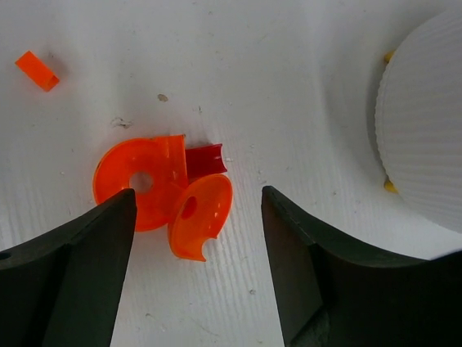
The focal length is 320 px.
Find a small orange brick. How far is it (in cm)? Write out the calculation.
Pixel: (38, 71)
Edges: (21, 56), (54, 86)
Size in the image = √((54 - 21)² + (86 - 56)²) = 45 px
Real size ≈ 2.1 cm
Depth = focal length · real size / size in the image = 320 · 2.1 / 45 = 14.9 cm
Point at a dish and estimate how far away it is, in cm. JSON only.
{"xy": [429, 134], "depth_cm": 15.8}
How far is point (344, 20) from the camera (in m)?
0.214
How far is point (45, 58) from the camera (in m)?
0.170
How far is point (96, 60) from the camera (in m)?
0.176
